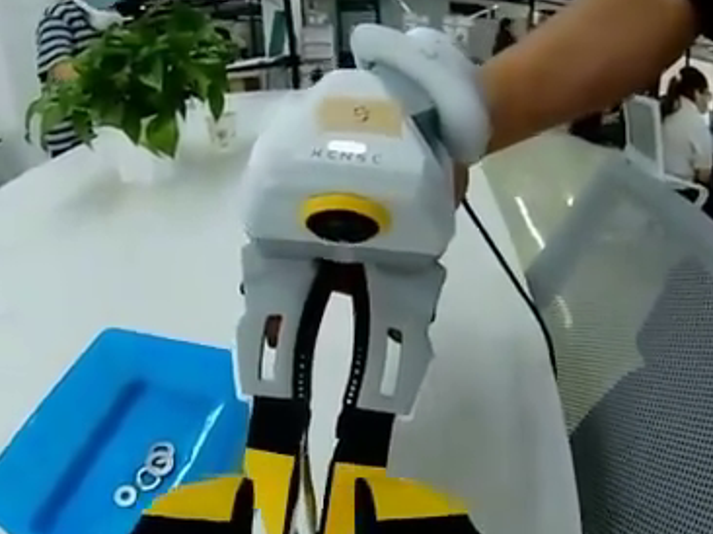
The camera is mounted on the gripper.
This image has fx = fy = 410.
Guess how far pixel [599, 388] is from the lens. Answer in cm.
Close to 31.3 centimeters.
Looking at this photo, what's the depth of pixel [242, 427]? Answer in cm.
24.4 centimeters or so.
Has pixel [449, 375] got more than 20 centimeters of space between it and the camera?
yes
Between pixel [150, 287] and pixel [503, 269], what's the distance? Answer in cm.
About 38.7 centimeters apart.
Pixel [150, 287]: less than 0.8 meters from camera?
yes
